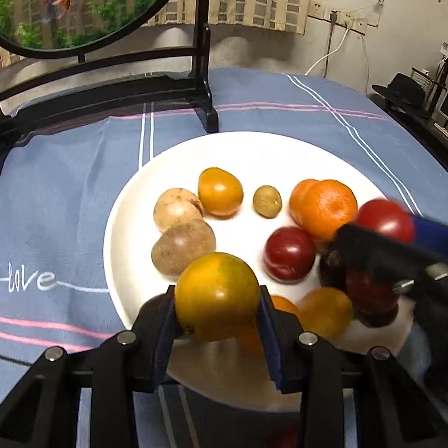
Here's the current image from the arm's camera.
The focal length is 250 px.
What's nearer the camera in this picture, the plate near [219, 370] or the orange fruit near [219, 189]?
Options: the orange fruit | the plate
the plate
What would you say the width of the orange fruit near [219, 189] is?
Options: 0.017 meters | 0.036 meters
0.036 meters
